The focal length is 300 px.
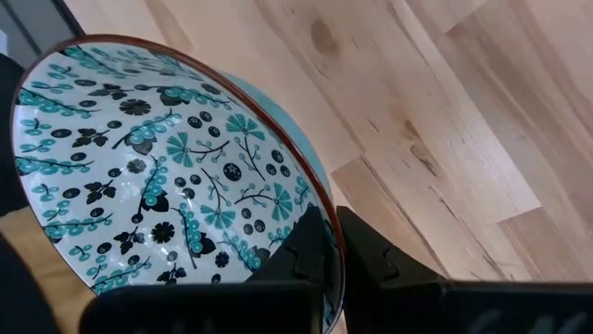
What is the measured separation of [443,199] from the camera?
251 mm

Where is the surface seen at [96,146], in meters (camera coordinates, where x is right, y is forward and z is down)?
(-0.086, 0.126, -0.009)

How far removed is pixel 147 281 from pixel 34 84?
8.8 centimetres

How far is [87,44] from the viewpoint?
8.8 cm

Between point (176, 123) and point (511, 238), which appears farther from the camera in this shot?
point (511, 238)

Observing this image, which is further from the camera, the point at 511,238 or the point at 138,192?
the point at 511,238

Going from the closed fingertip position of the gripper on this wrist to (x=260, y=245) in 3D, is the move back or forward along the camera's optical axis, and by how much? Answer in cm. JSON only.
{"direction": "forward", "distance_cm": 2.8}

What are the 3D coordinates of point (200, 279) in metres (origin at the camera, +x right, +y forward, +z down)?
(-0.047, 0.139, 0.052)

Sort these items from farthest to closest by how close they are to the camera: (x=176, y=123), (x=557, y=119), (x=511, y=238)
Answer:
1. (x=511, y=238)
2. (x=557, y=119)
3. (x=176, y=123)

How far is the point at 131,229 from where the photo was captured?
0.441 feet

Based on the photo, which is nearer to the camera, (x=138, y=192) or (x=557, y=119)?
(x=138, y=192)

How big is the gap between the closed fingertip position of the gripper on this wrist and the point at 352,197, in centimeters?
18.1

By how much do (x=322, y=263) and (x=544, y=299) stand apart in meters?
0.039

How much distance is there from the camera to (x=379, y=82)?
246 millimetres

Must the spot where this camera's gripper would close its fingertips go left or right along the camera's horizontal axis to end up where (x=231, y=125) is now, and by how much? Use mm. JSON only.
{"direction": "left", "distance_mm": 39}

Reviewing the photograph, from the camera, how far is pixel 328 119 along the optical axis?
274 millimetres

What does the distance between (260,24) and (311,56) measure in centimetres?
5.9

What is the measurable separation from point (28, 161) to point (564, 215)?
1.036 feet

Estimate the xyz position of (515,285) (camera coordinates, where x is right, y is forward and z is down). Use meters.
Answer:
(0.026, 0.036, 0.014)

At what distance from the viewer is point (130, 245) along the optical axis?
0.439 ft

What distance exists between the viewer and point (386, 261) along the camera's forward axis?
6.6 cm

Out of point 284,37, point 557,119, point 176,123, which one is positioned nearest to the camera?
point 176,123

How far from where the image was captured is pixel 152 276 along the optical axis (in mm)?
135

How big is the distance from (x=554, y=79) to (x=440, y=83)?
2.72 inches

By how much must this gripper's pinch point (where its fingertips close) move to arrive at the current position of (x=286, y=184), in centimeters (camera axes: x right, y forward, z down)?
(-1.6, 1.1, -1.2)

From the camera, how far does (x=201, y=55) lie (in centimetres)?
31.5

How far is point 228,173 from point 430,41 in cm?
18.2
